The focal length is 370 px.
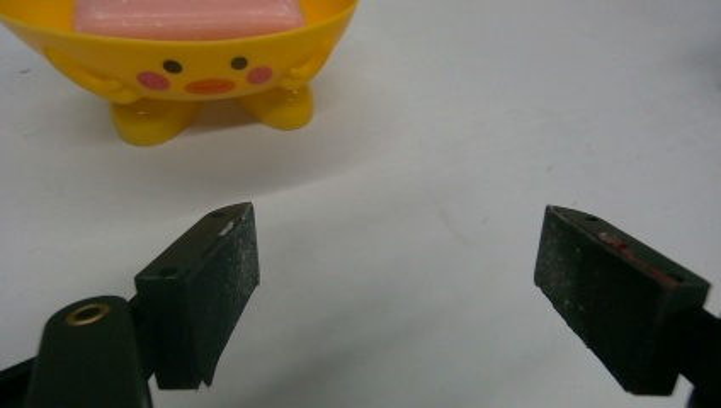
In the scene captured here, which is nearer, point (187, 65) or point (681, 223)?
point (187, 65)

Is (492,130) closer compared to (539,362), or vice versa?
(539,362)

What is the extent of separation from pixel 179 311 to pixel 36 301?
0.097 m

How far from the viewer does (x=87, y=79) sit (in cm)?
12.3

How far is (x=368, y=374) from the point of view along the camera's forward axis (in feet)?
0.411

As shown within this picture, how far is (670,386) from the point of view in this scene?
0.065 metres

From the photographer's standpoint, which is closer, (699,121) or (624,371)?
(624,371)

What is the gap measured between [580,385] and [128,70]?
0.633 ft

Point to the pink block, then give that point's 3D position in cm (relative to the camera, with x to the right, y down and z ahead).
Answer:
[186,17], at (-6.0, -6.4, 12.6)

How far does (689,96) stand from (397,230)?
24.7 centimetres

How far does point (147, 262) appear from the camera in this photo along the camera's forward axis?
0.439ft

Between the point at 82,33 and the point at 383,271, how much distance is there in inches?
5.15

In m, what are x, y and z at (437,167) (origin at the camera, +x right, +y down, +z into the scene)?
(0.037, -0.018, 0.180)

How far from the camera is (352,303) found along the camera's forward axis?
138 mm

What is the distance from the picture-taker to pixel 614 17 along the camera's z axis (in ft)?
0.965

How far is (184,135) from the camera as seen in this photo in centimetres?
16.6

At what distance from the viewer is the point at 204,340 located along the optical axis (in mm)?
69

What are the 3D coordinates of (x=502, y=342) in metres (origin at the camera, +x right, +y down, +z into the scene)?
(0.053, 0.052, 0.139)
